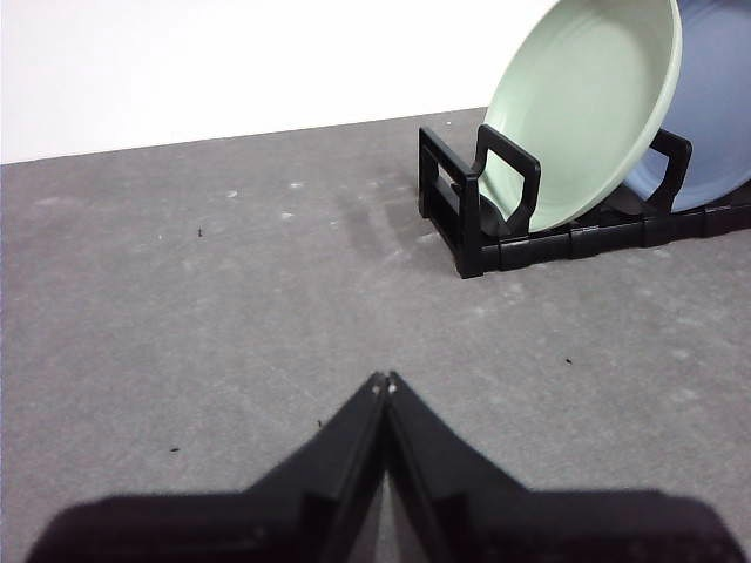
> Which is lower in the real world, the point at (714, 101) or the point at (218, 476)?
the point at (218, 476)
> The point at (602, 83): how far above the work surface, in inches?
~4.4 in
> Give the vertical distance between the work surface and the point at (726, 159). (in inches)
~2.2 in
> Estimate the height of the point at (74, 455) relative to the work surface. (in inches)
~0.0 in
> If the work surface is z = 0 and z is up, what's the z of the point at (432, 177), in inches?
~1.4 in
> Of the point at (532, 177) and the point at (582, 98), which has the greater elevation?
the point at (582, 98)
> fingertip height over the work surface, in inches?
~4.6 in
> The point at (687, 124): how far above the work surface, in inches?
~2.9 in
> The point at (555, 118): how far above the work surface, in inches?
~3.2 in
